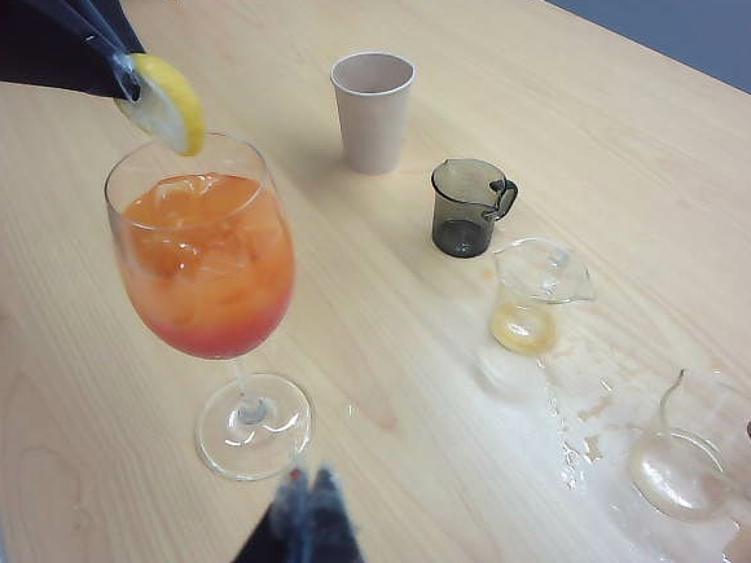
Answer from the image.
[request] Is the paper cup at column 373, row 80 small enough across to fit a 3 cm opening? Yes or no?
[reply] no
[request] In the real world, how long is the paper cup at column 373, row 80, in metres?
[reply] about 0.110 m
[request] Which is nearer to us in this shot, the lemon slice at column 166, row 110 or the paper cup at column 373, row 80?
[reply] the lemon slice
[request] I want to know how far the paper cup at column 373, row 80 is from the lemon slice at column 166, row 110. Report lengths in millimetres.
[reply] about 347 mm
